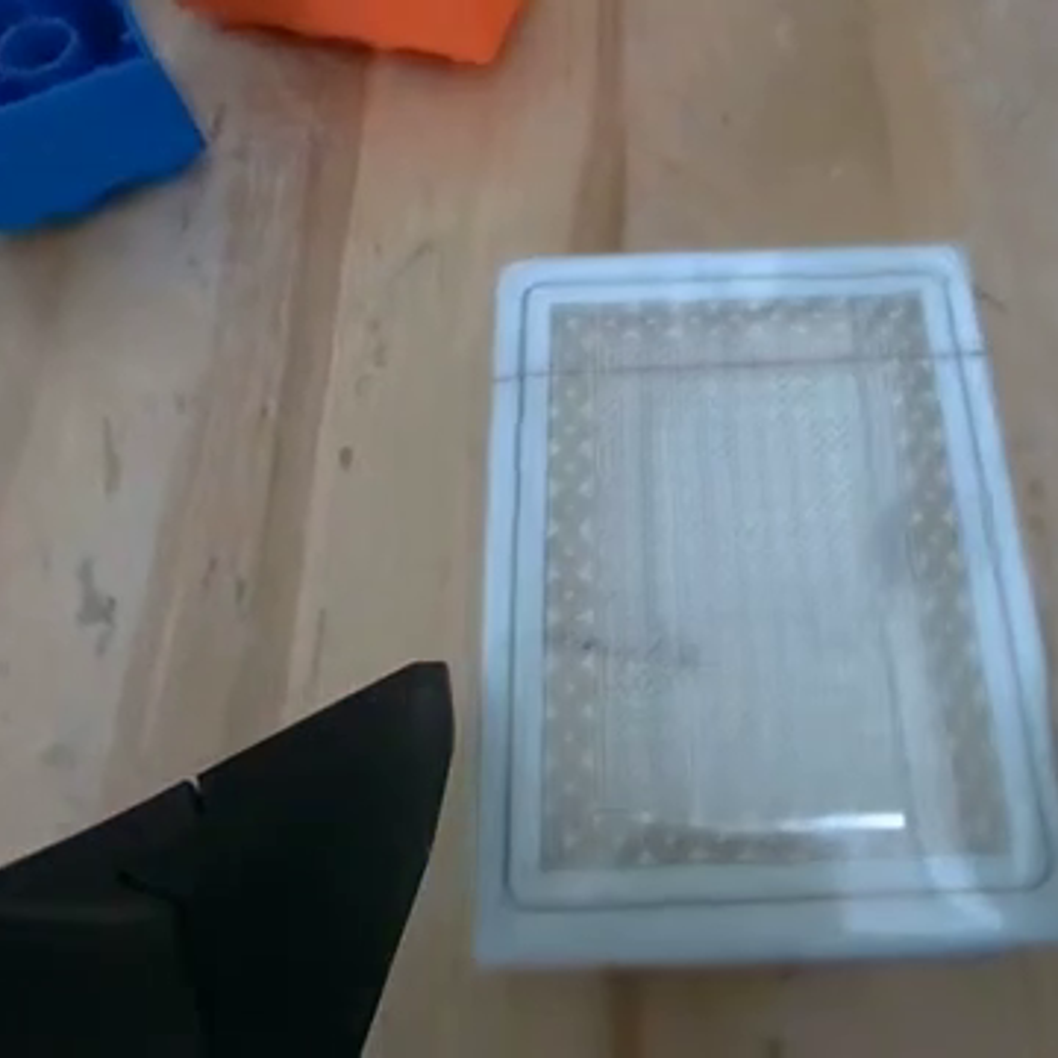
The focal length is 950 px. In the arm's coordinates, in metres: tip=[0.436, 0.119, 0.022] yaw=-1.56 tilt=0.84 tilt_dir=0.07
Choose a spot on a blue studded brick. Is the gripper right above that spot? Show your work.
Blue studded brick: at (1, 119)
Going straight down, the gripper lands at: (760, 694)
Error right in the picture ≈ -0.110 m
Error up in the picture ≈ 0.085 m
Picture right, in the arm's axes = (cos(yaw), sin(yaw)) = (cos(-1.56), sin(-1.56)) = (0.011, -1.000)
Picture up, in the arm's axes = (-sin(yaw), cos(yaw)) = (1.000, 0.011)
Move = error right × picture right + error up × picture up = -0.110 × (0.011, -1.000) + 0.085 × (1.000, 0.011) = (0.084, 0.111) m
New position = tip + move = (0.436, 0.119) + (0.084, 0.111) = (0.520, 0.230) m
Length of the move = √(0.084² + 0.111²) = 0.139 m
Lined up (within 0.02 m)? 0.139 ≥ 0.02, so no
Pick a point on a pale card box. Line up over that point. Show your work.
Pale card box: at (750, 601)
Going straight down, the gripper lands at: (760, 694)
Error right in the picture ≈ -0.001 m
Error up in the picture ≈ 0.010 m
Picture right, in the arm's axes = (cos(yaw), sin(yaw)) = (cos(-1.56), sin(-1.56)) = (0.011, -1.000)
Picture up, in the arm's axes = (-sin(yaw), cos(yaw)) = (1.000, 0.011)
Move = error right × picture right + error up × picture up = -0.001 × (0.011, -1.000) + 0.010 × (1.000, 0.011) = (0.010, 0.001) m
New position = tip + move = (0.436, 0.119) + (0.010, 0.001) = (0.446, 0.120) m
Length of the move = √(0.010² + 0.001²) = 0.010 m
Lined up before the move (within 0.02 m)? 0.010 < 0.02, so yes
